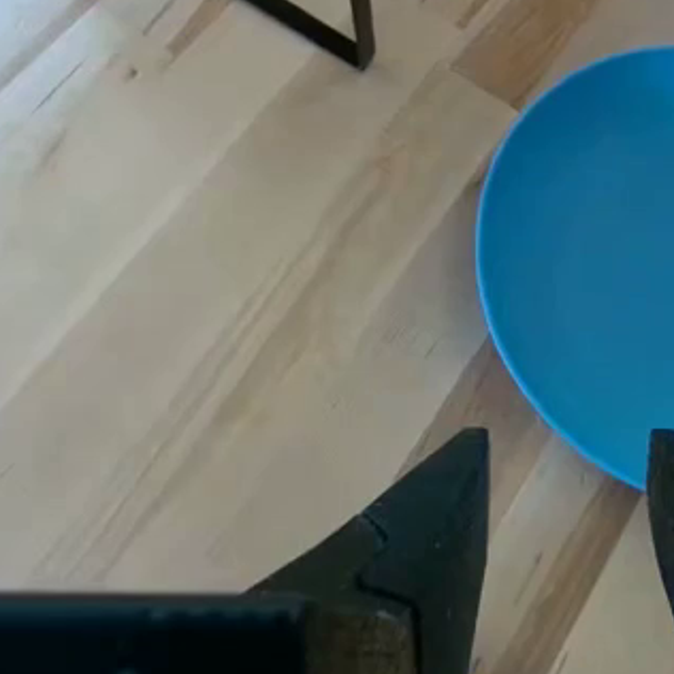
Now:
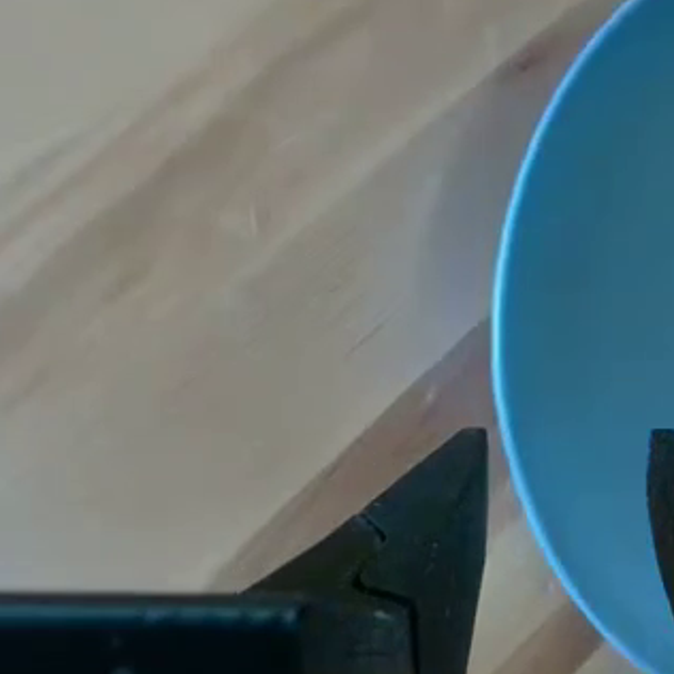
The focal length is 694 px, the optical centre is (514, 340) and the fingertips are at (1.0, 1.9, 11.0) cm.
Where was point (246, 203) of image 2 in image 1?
[346, 299]
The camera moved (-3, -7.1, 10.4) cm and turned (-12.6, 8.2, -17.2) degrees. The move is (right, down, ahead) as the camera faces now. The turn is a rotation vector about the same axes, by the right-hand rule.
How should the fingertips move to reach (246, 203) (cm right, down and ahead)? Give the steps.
Match in image 1: (346, 299)
Lens distortion: small
Corrected for the turn = (346, 299) rotated by (12.6, -8.2, 17.2) degrees = (273, 68)
Shift in y = 68 - 203 = -135 px
Pixels from centre = 68 - 340 = -272 px
Depth = (focal length * move down - pixels from centre * move ahead) / shift = (694 * (-7.1) - (-272) * 10.4) / (-135) = (-4927.4 - (-2828.8)) / (-135) = -2098.6 / (-135) = 15.5 cm
Right of the camera = (x - centre x) * depth / focal length = (246 - 514) * 15.5 / 694 = -6.0 cm
Down from the camera = (y - centre y) * depth / focal length = (203 - 340) * 15.5 / 694 = -3.1 cm
From the fingertips = (right, down, depth) - fingertips = (-6.0, -3.1, 15.5) - (1.0, 1.9, 11.0) = (-7.0, -5.0, 4.5) cm
Between the fingers? no
